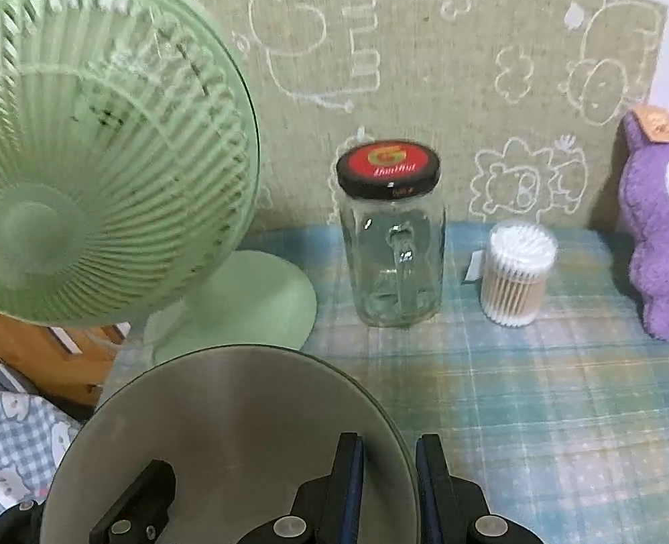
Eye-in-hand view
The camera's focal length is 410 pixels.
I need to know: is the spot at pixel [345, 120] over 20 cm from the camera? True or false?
True.

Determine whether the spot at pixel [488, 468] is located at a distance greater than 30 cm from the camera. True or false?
False.

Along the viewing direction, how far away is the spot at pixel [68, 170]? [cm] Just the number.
14.2

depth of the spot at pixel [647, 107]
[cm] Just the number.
28.2

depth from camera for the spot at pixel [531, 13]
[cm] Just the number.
27.0

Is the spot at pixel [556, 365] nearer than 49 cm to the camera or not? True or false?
True.

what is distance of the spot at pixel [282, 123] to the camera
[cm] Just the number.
37.1

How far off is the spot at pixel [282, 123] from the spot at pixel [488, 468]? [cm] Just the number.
33.6

